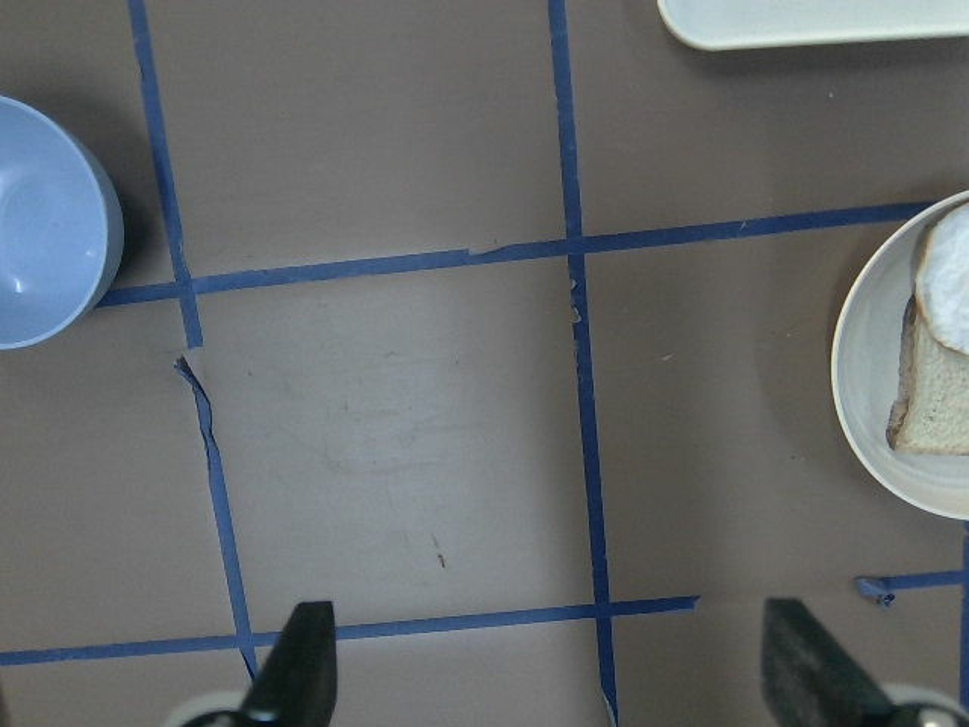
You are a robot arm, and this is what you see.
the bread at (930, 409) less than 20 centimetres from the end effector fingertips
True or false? False
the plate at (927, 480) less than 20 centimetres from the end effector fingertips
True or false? False
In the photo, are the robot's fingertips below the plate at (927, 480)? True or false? True
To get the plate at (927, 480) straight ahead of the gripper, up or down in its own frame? Down
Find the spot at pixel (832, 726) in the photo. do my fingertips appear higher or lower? Higher
